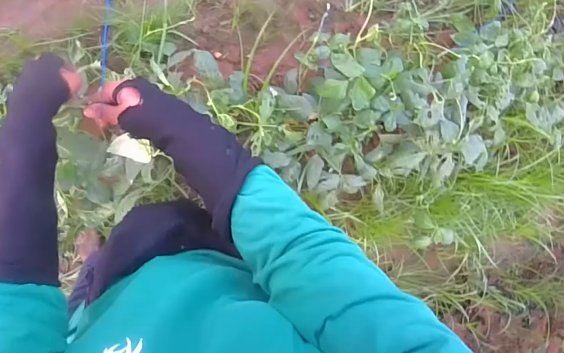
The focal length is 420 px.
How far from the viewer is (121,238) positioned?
0.468 m

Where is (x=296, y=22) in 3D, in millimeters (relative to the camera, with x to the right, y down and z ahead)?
(58, -467, 1235)

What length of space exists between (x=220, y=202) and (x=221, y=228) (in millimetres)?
29

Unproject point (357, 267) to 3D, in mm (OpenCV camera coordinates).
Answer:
(66, 76, 348)

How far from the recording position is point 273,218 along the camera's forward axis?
395 millimetres

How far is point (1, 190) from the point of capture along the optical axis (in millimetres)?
322

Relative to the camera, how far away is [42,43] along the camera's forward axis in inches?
41.92

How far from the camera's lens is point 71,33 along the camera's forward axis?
1.128m

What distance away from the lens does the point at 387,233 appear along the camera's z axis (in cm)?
126.5

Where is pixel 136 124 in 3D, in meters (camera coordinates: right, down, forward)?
(-0.159, -0.057, 0.441)

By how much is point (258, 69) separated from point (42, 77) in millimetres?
884

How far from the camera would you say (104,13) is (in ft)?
3.900

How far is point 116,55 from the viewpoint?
3.634ft

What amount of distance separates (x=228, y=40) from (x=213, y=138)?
0.901 metres

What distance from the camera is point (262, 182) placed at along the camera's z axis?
40.8 cm
